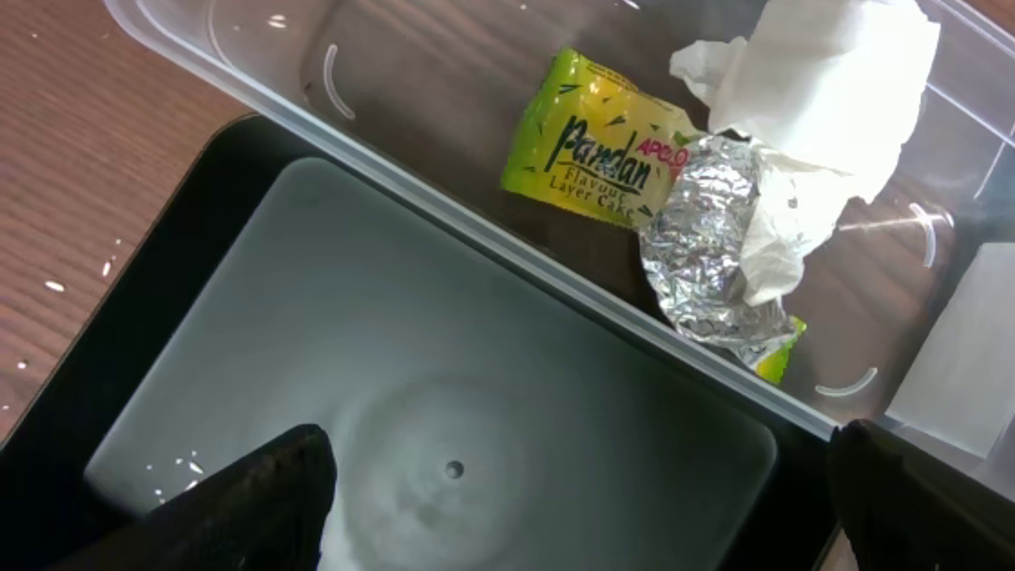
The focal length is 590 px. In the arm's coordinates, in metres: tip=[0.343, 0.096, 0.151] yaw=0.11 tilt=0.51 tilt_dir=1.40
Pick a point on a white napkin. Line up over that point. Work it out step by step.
White napkin: at (820, 87)
Where the gripper would land: (524, 338)
Gap right in the picture ≈ 0.095 m
Gap up in the picture ≈ 0.092 m
Picture right, in the arm's axes = (cos(yaw), sin(yaw)) = (cos(0.11), sin(0.11)) = (0.994, 0.110)
Picture up, in the arm's axes = (-sin(yaw), cos(yaw)) = (-0.110, 0.994)
Move = gap right × picture right + gap up × picture up = 0.095 × (0.994, 0.110) + 0.092 × (-0.110, 0.994) = (0.084, 0.102) m
New position = tip + move = (0.343, 0.096) + (0.084, 0.102) = (0.427, 0.198) m
Distance to move = √(0.084² + 0.102²) = 0.132 m
Lined up before moving (within 0.02 m)? 0.132 ≥ 0.02, so no
